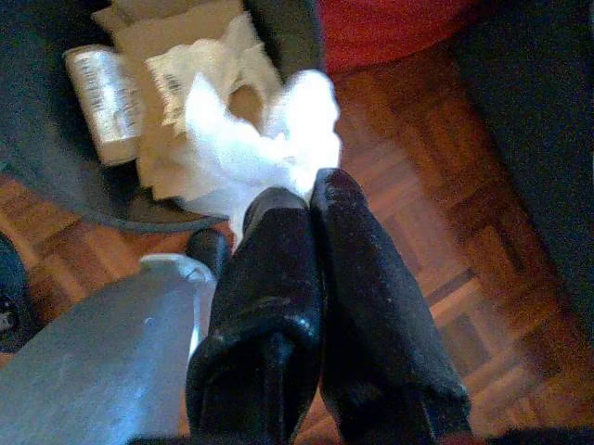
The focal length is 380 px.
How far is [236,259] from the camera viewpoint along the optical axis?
63 millimetres

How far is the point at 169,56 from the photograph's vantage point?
0.445 meters

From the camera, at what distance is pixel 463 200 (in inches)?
28.58

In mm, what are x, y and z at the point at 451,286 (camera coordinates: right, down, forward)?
(312, 137, 746)

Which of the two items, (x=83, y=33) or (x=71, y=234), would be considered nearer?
(x=83, y=33)

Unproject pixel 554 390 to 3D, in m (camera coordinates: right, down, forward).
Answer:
(0.569, 0.379, 0.815)

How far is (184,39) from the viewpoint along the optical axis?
436 mm

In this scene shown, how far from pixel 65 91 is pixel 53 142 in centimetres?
7.7

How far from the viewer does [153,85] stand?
0.459m

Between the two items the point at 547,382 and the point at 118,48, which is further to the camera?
the point at 547,382

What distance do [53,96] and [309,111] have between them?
0.397 m

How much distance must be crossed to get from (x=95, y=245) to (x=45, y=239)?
75 mm

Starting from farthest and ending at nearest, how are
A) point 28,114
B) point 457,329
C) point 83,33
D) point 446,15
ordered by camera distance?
point 457,329
point 446,15
point 83,33
point 28,114

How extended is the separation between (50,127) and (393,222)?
1.814 ft

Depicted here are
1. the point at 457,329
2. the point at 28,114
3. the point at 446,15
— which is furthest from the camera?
the point at 457,329

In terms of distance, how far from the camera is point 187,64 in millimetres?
445

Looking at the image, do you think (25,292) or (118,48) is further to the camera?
(25,292)

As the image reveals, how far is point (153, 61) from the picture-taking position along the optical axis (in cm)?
45.0

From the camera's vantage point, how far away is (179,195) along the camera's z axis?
422 millimetres

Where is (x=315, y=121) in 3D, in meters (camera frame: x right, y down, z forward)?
(0.006, -0.027, 0.106)

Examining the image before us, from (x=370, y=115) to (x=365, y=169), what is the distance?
9.7 centimetres

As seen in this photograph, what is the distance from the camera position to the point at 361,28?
1.549 feet

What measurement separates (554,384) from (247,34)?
0.932 meters
